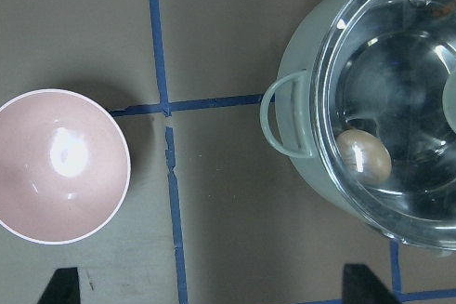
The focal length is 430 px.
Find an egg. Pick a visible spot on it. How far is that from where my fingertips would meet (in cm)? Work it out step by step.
Where the fingertips would meet: at (207, 277), depth ~ 16.0 cm
Egg: at (364, 153), depth ~ 38.9 cm
Ahead = object depth - fingertip depth = 38.9 - 16.0 = 22.9 cm
Right of the fingertips ~ 15.9 cm
Down from the fingertips ~ -2.9 cm
Total distance = sqrt(ahead**2 + right**2 + down**2) = sqrt(22.9**2 + 15.9**2 + (-2.9)**2) = 28.0 cm
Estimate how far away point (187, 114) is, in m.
0.471
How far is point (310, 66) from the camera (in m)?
0.345
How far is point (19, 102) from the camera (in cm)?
40.8
